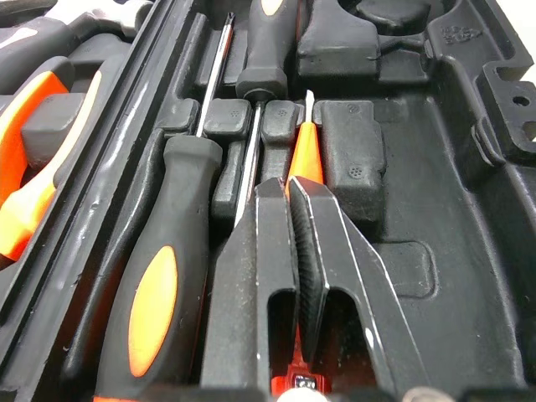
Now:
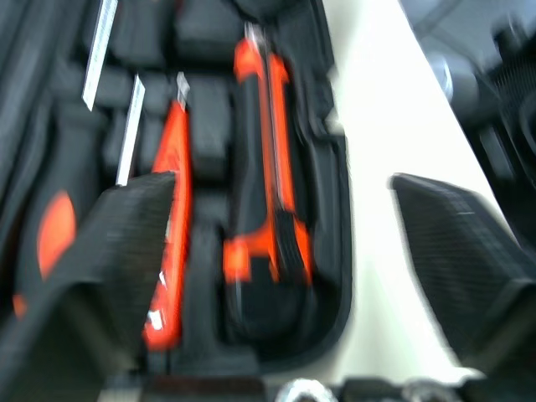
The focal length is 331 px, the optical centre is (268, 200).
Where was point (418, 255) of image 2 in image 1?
on the gripper
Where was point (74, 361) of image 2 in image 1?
on the gripper
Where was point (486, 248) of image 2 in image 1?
on the gripper
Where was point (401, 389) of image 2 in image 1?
on the gripper
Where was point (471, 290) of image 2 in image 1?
on the gripper
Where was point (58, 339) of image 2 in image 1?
on the gripper
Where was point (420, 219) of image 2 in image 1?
on the gripper
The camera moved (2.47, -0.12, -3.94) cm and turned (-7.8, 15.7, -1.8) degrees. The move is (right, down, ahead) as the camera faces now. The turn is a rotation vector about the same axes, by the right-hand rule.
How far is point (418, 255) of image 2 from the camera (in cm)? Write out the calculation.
In image 1: it moves with the camera, so can't triangulate
Depth ~ 8.2 cm
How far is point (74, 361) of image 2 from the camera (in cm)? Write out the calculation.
In image 1: it moves with the camera, so can't triangulate
Depth ~ 6.2 cm
